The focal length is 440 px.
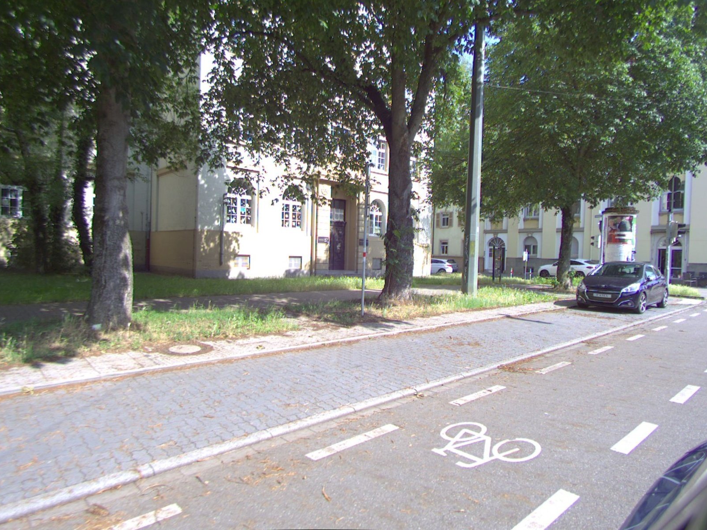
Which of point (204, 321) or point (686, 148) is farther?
point (686, 148)

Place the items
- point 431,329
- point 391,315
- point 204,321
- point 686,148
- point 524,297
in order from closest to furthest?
point 204,321, point 431,329, point 391,315, point 524,297, point 686,148

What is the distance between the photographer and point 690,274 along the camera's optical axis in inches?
1250

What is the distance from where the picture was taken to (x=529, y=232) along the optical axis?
42708 mm

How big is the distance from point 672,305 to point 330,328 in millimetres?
13024

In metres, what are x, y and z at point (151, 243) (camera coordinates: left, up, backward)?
(11.41, 1.18, -24.06)

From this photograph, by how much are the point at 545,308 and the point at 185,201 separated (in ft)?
53.7

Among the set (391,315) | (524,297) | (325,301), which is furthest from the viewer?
(524,297)

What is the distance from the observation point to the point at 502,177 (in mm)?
19068

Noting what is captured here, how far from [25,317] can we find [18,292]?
15.9 feet

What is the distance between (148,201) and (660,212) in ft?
120

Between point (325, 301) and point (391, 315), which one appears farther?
point (325, 301)

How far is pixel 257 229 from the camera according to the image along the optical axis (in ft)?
73.0

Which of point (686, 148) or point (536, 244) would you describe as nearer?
point (686, 148)

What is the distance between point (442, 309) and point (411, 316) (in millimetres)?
1373

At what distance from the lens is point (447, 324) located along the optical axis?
9356mm

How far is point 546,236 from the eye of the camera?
41.4m

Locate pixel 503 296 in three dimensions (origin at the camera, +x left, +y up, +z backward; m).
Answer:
(-4.62, -0.92, -13.93)

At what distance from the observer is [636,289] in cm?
1308

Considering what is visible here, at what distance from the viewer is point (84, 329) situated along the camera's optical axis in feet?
20.6

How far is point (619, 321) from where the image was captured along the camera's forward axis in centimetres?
1115

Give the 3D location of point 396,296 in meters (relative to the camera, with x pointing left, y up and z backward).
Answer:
(-1.10, -0.79, -11.50)

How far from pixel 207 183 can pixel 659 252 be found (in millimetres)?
33600
